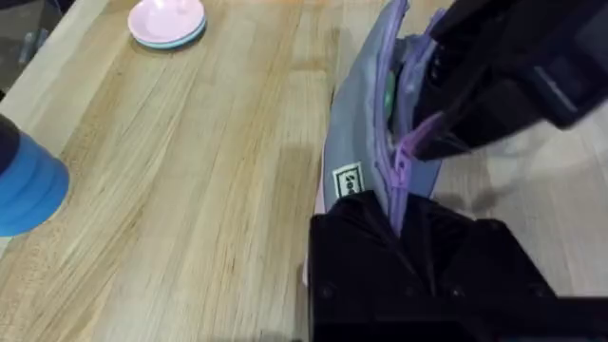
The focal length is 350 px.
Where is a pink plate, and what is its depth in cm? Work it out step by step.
Position in the image: (167, 22)
Edges: (128, 21), (201, 21)
Apparent size = 201 - 128 = 73 px
Physical size ~ 7.6 cm
Distance from the camera = focal length * physical size / apparent size = 350 * 7.6 / 73 = 36.4 cm
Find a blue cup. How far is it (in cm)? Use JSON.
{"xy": [28, 180], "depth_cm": 24.8}
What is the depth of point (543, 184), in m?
0.280
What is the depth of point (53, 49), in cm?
36.7
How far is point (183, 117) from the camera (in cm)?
32.0
